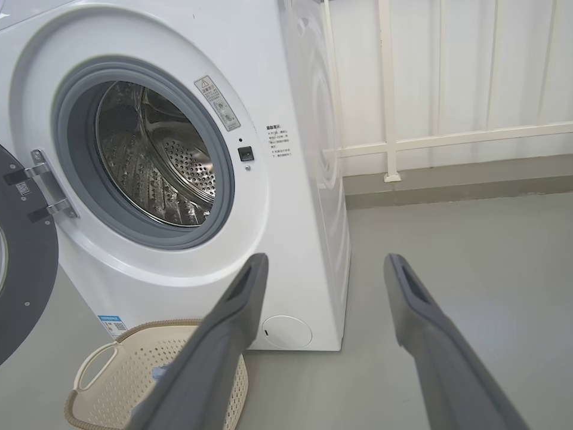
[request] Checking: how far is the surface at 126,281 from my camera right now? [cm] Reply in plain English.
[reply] 65 cm, roughly.
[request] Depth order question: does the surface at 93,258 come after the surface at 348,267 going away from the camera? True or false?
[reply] false
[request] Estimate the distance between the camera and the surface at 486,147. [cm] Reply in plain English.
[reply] It's about 117 cm away.
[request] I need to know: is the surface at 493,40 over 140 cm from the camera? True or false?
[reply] false
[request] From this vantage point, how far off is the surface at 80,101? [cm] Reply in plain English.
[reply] Close to 51 cm.
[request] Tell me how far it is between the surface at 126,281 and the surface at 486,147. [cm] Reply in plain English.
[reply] I'd say 137 cm.
